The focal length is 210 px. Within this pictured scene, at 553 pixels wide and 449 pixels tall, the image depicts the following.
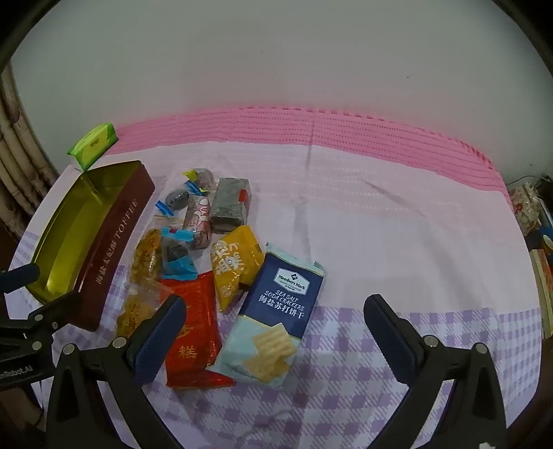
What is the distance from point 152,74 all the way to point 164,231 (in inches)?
17.46

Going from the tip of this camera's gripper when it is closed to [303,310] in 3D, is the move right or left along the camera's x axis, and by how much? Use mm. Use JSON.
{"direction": "right", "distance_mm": 23}

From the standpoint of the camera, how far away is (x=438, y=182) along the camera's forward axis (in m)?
0.270

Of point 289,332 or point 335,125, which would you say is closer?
point 289,332

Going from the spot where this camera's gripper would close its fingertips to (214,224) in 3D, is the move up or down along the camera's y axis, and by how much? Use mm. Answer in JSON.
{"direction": "up", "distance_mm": 47}

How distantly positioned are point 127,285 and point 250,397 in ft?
0.559

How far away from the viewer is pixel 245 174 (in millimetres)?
283

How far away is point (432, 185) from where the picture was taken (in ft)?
0.870

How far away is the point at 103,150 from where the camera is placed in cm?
38.5

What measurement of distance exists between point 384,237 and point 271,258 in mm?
130

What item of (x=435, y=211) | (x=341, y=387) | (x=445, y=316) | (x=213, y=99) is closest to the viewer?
(x=341, y=387)

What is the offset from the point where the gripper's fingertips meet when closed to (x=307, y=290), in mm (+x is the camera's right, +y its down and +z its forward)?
(26, 11, 46)

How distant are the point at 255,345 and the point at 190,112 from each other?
1.681 ft

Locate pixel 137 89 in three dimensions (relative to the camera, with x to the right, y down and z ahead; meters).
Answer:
(-0.356, -0.376, 0.369)

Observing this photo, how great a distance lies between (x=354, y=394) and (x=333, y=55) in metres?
0.503

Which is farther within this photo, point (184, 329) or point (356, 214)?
point (356, 214)

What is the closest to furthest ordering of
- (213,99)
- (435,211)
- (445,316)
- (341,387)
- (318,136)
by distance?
(341,387) < (445,316) < (435,211) < (318,136) < (213,99)

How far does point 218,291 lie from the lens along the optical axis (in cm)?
17.1

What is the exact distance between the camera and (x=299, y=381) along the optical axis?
143mm

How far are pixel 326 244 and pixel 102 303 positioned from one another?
0.869 feet

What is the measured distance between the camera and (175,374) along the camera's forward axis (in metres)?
0.138

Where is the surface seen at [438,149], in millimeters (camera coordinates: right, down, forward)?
(334, -175, 315)

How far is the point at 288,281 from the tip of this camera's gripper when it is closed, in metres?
0.047

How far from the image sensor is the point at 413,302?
172 millimetres

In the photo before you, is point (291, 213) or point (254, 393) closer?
point (254, 393)

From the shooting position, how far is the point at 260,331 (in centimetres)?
15.2

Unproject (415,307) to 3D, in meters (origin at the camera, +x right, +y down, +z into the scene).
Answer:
(0.139, 0.072, 0.169)
